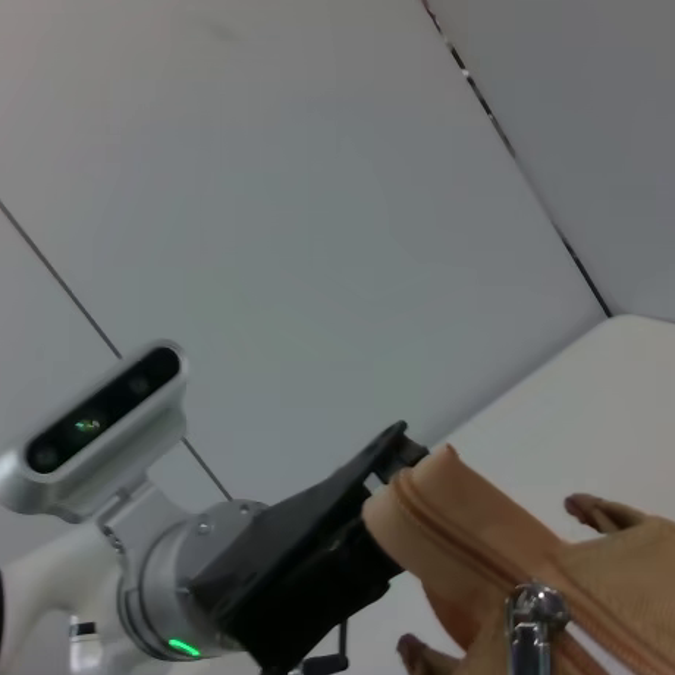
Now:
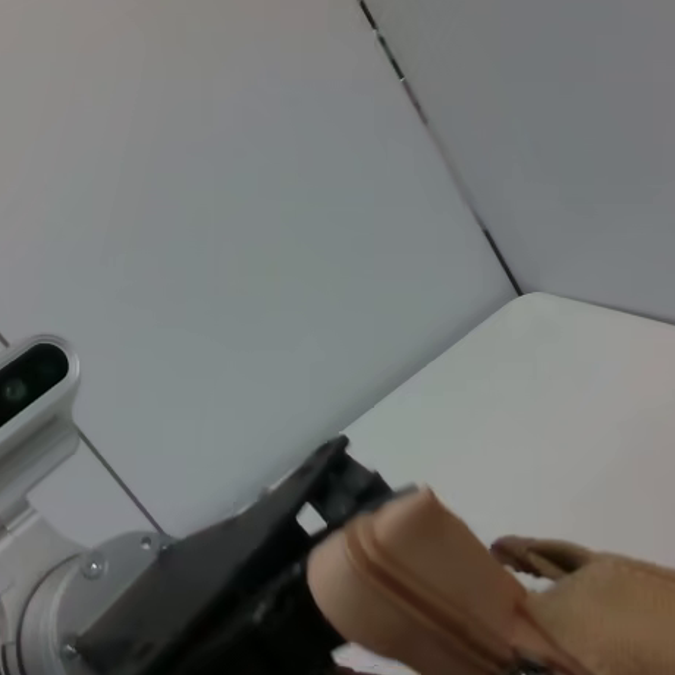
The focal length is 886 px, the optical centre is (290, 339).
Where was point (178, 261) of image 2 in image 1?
[278, 283]
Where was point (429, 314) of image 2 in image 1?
[518, 335]
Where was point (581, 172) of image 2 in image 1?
[665, 196]
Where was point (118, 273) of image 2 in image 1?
[223, 293]
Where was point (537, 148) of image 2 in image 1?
[622, 174]
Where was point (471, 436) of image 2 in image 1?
[557, 449]
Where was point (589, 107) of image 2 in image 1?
[669, 134]
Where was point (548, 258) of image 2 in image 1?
[635, 281]
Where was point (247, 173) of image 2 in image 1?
[343, 201]
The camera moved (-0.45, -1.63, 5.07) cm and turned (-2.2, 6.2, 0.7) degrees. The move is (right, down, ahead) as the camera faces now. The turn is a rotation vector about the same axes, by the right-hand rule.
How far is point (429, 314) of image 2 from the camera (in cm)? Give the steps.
In image 1: (518, 335)
Lens distortion: small
With the camera's turn undone = (518, 335) rotated by (2.2, -6.2, -0.7) degrees = (418, 299)
Disparity in y = 299 - 314 = -15 px
Pixels from centre = 299 - 339 = -40 px
Depth = (focal length * move down - pixels from centre * move ahead) / disparity = (886 * (-1.63) - (-40) * 5.07) / (-15) = (-1444.18 - (-202.8)) / (-15) = -1241.38 / (-15) = 82.8 cm
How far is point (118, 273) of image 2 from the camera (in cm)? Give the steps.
In image 1: (223, 293)
Lens distortion: small
With the camera's turn undone = (223, 293) rotated by (2.2, -6.2, -0.7) degrees = (124, 259)
Disparity in y = 259 - 273 = -14 px
Pixels from centre = 259 - 339 = -80 px
Depth = (focal length * move down - pixels from centre * move ahead) / disparity = (886 * (-1.63) - (-80) * 5.07) / (-14) = (-1444.18 - (-405.6)) / (-14) = -1038.58 / (-14) = 74.2 cm
